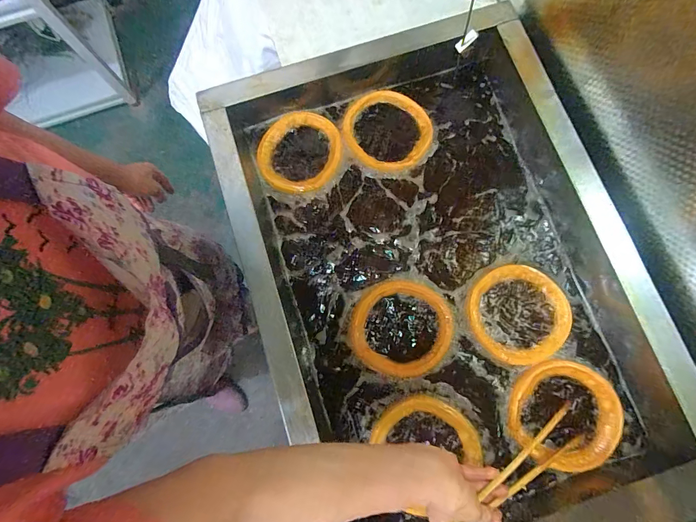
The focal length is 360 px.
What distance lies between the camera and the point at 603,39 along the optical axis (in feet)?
1.727

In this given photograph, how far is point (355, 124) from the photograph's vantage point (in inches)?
26.78

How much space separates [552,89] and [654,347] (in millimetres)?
442

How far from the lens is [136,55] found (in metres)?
1.749

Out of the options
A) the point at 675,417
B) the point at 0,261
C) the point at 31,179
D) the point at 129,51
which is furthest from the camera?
the point at 129,51

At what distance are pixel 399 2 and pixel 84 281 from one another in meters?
0.722

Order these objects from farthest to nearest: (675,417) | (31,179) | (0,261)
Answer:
(675,417) → (31,179) → (0,261)

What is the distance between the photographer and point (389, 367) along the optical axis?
578 millimetres

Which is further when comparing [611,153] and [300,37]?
[300,37]

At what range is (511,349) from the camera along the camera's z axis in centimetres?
58.9

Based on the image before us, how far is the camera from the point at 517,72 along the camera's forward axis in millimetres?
644

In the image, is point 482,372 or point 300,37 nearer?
point 482,372

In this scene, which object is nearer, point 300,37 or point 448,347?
point 448,347

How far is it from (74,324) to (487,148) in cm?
67.1

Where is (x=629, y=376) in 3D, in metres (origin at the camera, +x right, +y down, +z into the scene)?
(0.453, 0.185, 0.575)

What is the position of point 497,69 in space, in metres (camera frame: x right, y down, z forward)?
(0.273, -0.351, 0.657)

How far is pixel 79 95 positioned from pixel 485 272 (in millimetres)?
1774

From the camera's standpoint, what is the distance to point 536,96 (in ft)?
2.065

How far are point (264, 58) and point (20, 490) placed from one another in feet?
2.683

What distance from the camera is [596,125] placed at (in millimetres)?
565

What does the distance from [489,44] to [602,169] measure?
0.977 feet

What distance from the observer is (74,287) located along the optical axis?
0.252 m

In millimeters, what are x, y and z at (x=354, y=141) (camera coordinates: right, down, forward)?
(13, -224, 672)
